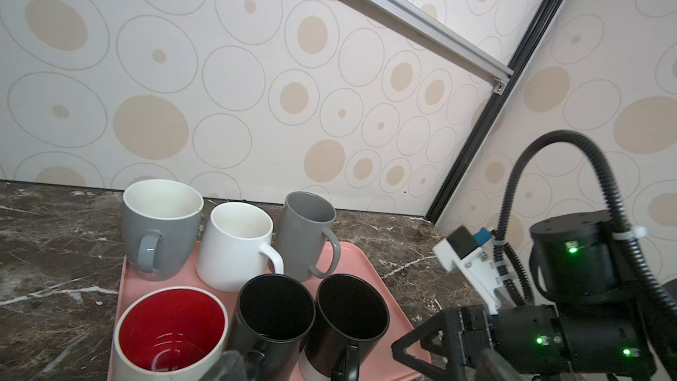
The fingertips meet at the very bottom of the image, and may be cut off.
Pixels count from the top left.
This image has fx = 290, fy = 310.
Please report the left/right offset of the dark grey mug seen at <296, 252> from the gripper. Answer in centimeters. Roughly is fine. Write numbers in words. Answer: nine centimetres left
fingertips—the black mug seen at <351, 308> distance? Answer in centimeters. Roughly is fine. Write numbers in words. Answer: twenty-nine centimetres
What is the depth gap between the gripper fingertips and the dark grey mug seen at <296, 252>, along the approach direction only? Answer in centimeters. Roughly is fine. Write numbers in words. Answer: thirty centimetres
How far must I translate sideways so my jaws align with the white mug seen at <235, 250>? Answer in centimeters. Roughly is fine. Write numbers in words. Answer: fifteen centimetres left
